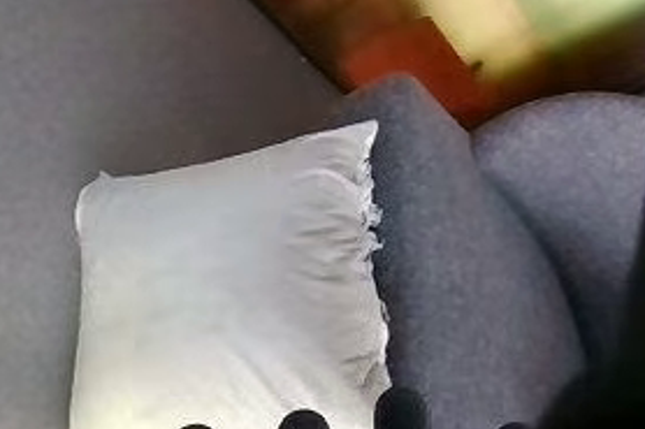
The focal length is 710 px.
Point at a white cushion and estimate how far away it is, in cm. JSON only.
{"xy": [233, 314], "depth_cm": 77.2}
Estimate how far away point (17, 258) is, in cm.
90.3
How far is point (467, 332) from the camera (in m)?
0.88
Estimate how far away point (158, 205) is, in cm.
88.5
